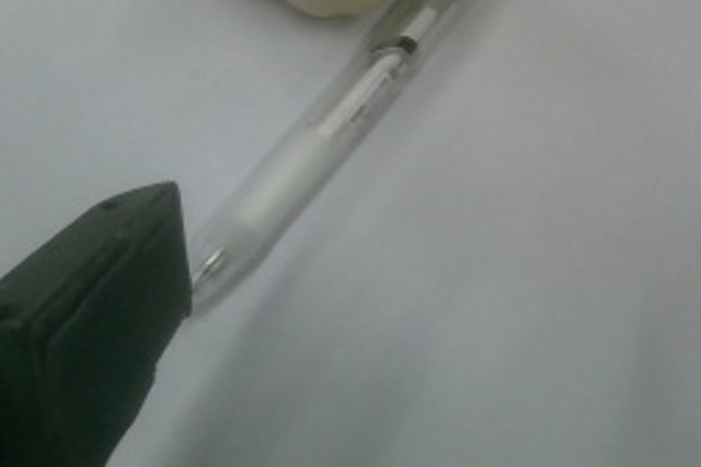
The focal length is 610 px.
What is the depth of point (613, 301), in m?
0.156
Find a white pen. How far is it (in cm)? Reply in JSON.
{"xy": [235, 243], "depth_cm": 14.3}
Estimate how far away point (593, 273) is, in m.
0.159
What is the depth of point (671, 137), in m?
0.188
